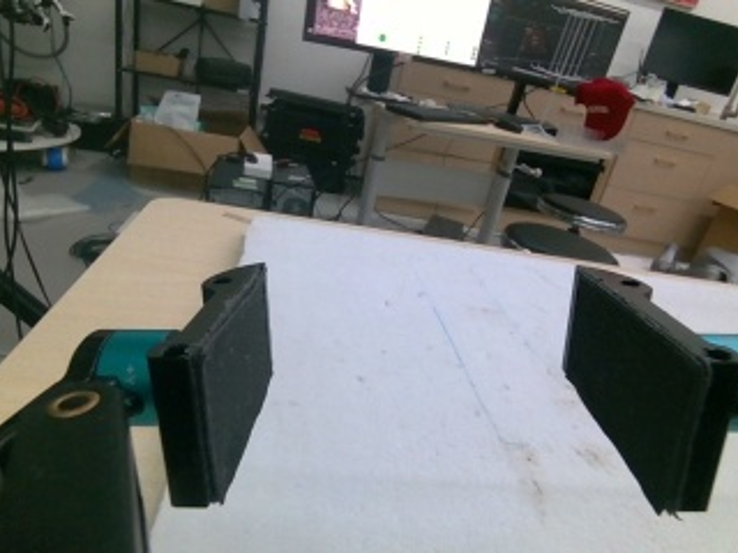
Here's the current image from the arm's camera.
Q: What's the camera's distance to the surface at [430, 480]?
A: Maybe 0.20 m.
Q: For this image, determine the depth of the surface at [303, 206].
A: Estimated at 1.76 m.
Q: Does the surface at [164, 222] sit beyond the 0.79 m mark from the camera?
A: nope
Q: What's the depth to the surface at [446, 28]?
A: The surface at [446, 28] sits about 1.72 m away.
